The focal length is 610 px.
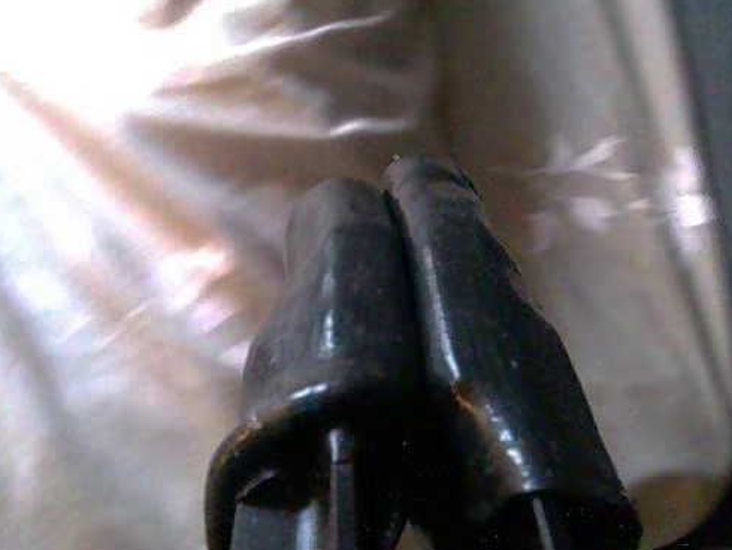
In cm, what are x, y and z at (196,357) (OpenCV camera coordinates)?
(-6.1, 3.0, 21.7)

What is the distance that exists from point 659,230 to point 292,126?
0.20 m

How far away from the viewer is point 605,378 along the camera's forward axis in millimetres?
290

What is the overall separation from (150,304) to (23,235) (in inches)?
3.49

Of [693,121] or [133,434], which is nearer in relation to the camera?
[133,434]

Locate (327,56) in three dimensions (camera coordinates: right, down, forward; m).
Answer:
(-0.018, -0.103, 0.282)

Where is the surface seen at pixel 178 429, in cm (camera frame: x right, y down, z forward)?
(-6.6, 5.4, 20.9)

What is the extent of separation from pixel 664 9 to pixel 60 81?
338 mm

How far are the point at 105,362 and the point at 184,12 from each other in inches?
6.48

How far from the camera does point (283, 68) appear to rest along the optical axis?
10.46 inches

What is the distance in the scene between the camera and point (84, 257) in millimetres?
242

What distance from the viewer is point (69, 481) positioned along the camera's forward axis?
0.22 meters

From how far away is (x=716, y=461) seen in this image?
0.27 meters

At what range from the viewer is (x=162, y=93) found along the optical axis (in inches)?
10.32

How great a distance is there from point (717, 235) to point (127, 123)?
0.936 feet

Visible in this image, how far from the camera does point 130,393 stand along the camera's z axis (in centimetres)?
21.6

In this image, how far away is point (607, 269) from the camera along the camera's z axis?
30.8 cm

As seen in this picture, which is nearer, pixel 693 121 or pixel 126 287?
pixel 126 287

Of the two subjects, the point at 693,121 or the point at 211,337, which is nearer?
the point at 211,337

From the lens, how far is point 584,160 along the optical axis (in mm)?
333

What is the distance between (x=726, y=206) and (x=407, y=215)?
9.94 inches
